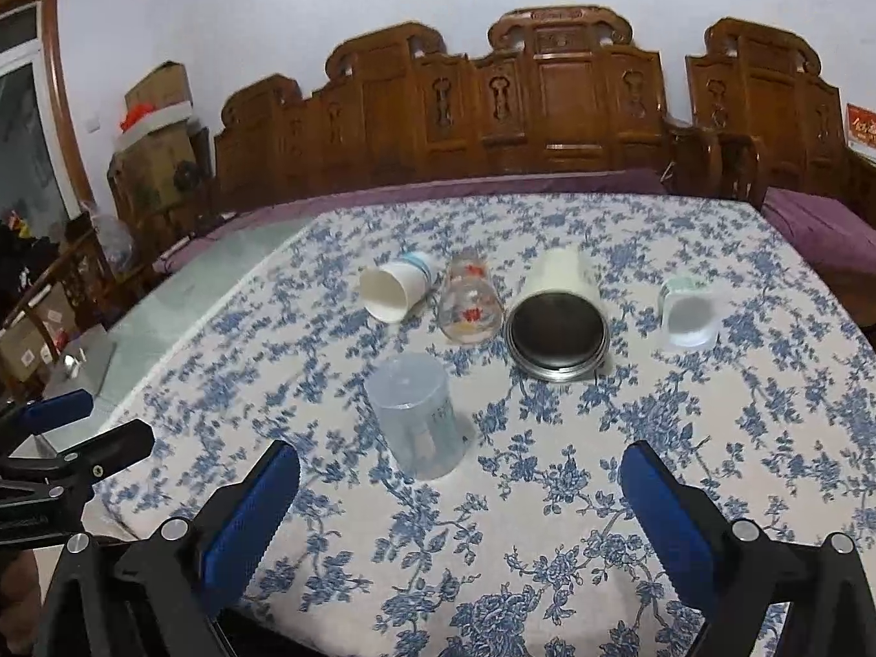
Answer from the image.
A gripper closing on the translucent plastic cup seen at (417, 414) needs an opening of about 53mm.
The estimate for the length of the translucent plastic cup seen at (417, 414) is 96mm.
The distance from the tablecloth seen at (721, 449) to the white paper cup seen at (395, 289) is 372mm.
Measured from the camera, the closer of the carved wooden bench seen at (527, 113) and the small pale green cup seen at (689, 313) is the small pale green cup.
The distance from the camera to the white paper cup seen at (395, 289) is 453mm.
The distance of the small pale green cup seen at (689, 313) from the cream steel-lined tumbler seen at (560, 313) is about 130mm.
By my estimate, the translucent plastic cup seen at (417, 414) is 252mm from the camera.
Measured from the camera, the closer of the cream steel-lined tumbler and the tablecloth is the tablecloth.
